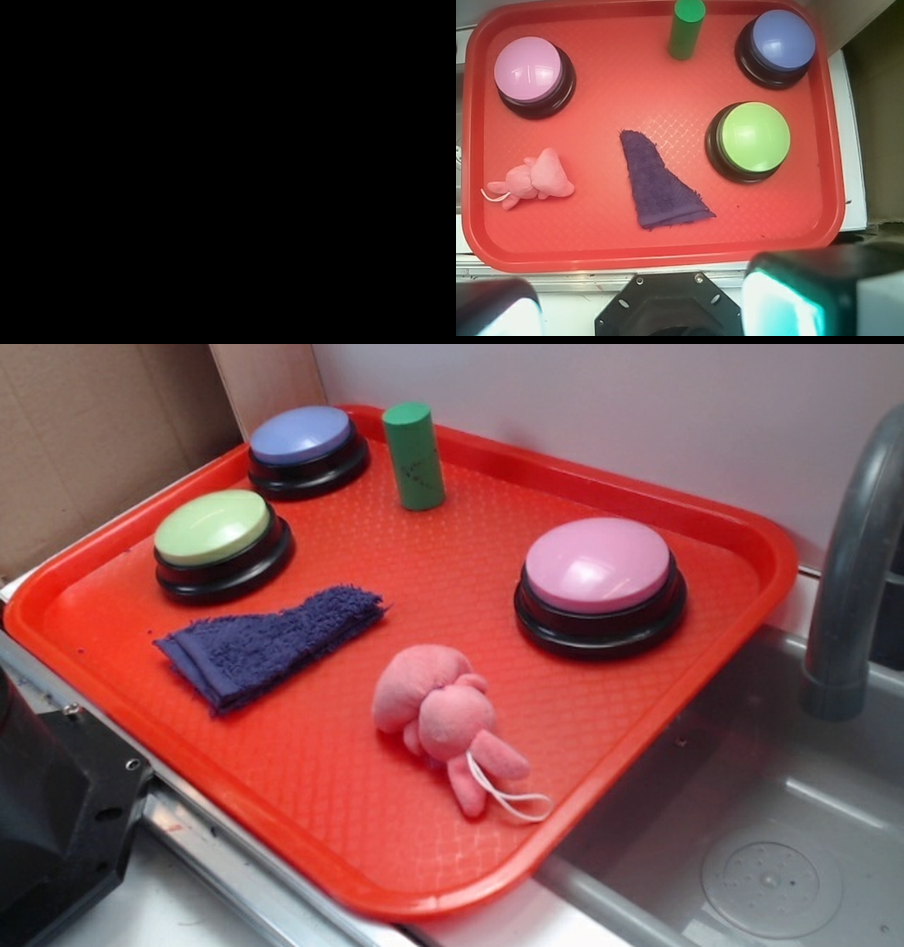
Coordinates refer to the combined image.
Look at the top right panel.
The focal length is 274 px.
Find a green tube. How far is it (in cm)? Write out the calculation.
Pixel: (685, 29)
Edges: (671, 26), (699, 30)
Apparent size = √((699 - 671)² + (30 - 26)²) = 28 px
Actual size ≈ 2.7 cm
Distance = focal length × actual size / apparent size = 274 × 2.7 / 28 = 26.4 cm
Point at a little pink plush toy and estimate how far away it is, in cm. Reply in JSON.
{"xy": [536, 178], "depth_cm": 25.6}
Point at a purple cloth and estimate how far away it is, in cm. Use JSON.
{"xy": [657, 182], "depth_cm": 28.3}
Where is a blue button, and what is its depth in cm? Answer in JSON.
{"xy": [782, 41], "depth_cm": 27.3}
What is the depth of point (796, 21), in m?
0.28
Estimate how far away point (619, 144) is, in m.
0.30
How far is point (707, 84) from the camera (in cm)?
30.2
